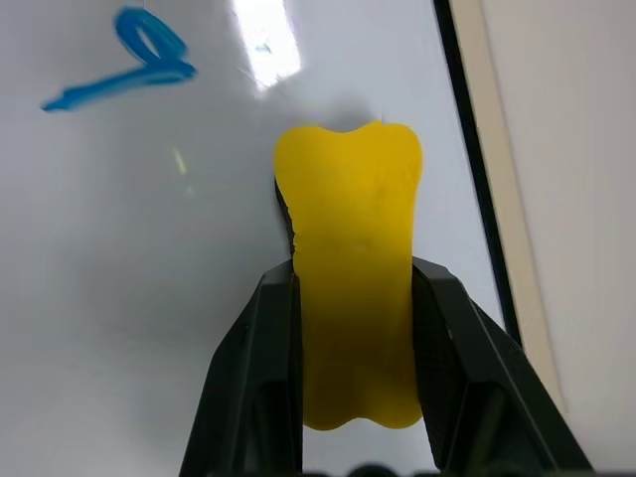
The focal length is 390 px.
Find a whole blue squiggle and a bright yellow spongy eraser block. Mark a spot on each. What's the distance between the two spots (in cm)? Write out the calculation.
Whole blue squiggle: at (164, 69), depth ≈ 9.5 cm
Bright yellow spongy eraser block: at (348, 184), depth ≈ 8.7 cm
Offset across the image ≈ 5.3 cm
Depth offset = 9.5 − 8.7 = 0.8 cm
Straight-line distance = √(offset across the image² + depth offset²) = √(5.3² + 0.8²) = 5.4 cm
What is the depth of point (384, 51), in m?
0.11
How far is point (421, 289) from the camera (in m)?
0.08
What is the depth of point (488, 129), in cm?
11.7
